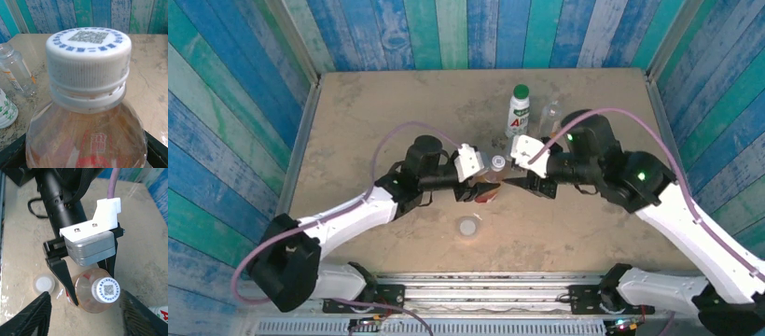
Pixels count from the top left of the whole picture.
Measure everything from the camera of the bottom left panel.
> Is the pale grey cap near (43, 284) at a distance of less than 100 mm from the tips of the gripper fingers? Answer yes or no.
No.
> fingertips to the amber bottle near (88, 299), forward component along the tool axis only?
65 mm.
